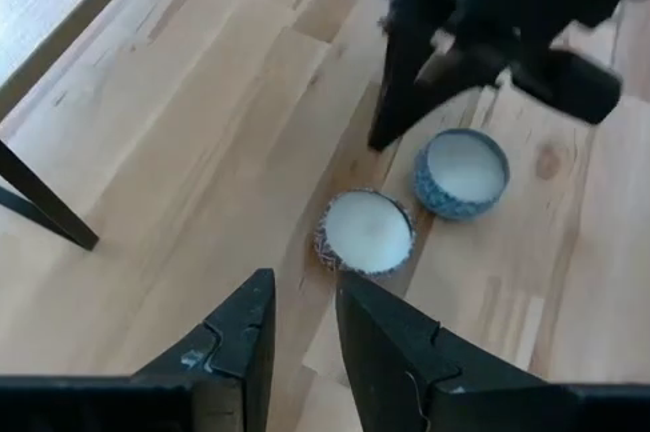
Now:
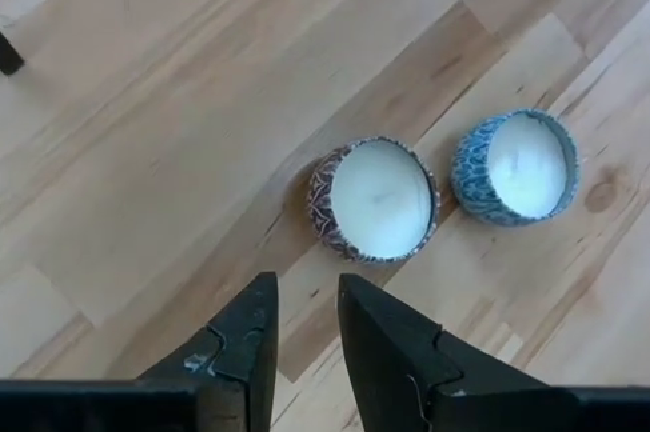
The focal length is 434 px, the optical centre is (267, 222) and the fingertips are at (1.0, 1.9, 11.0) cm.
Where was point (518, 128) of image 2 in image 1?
[447, 144]
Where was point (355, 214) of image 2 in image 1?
[353, 247]
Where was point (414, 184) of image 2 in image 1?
[388, 212]
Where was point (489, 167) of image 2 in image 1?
[435, 178]
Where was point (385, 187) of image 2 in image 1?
[369, 222]
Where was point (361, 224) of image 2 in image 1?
[360, 253]
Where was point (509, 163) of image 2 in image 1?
[450, 170]
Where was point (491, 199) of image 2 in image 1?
[449, 199]
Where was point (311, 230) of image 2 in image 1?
[328, 273]
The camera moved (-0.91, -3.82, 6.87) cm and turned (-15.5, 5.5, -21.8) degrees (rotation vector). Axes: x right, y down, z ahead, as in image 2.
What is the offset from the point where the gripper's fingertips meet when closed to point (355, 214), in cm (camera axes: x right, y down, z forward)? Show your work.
In image 1: (353, 247)
Lens distortion: small
Without the rotation = (353, 247) rotated by (15.5, -5.5, 21.8) degrees = (319, 154)
Parallax in y = 154 - 214 = -60 px
Pixels from centre = 154 - 222 = -68 px
Depth = (focal length × move down - pixels from centre × move ahead) / parallax = (434 × (-3.82) - (-68) × 6.87) / (-60) = (-1657.88 - (-467.16)) / (-60) = -1190.72 / (-60) = 19.8 cm
Right of the camera = (x - centre x) × depth / focal length = (355 - 267) × 19.8 / 434 = 4.0 cm
Down from the camera = (y - centre y) × depth / focal length = (214 - 222) × 19.8 / 434 = -0.4 cm
Offset = (right, down, depth) - fingertips = (4.0, -0.4, 19.8) - (1.0, 1.9, 11.0) = (3.0, -2.3, 8.8) cm
Between the fingers? no
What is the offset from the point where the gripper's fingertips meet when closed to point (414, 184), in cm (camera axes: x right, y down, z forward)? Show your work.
In image 1: (388, 212)
Lens distortion: small
Without the rotation = (388, 212) rotated by (15.5, -5.5, 21.8) degrees = (365, 135)
Parallax in x = 365 - 414 = -49 px
Pixels from centre = 365 - 267 = 98 px
Depth = (focal length × move right - pixels from centre × move ahead) / parallax = (434 × (-0.91) - 98 × 6.87) / (-49) = (-394.94 - 673.26) / (-49) = -1068.2 / (-49) = 21.8 cm
Right of the camera = (x - centre x) × depth / focal length = (414 - 267) × 21.8 / 434 = 7.4 cm
Down from the camera = (y - centre y) × depth / focal length = (184 - 222) × 21.8 / 434 = -1.9 cm
Offset = (right, down, depth) - fingertips = (7.4, -1.9, 21.8) - (1.0, 1.9, 11.0) = (6.4, -3.8, 10.8) cm
Between the fingers? no
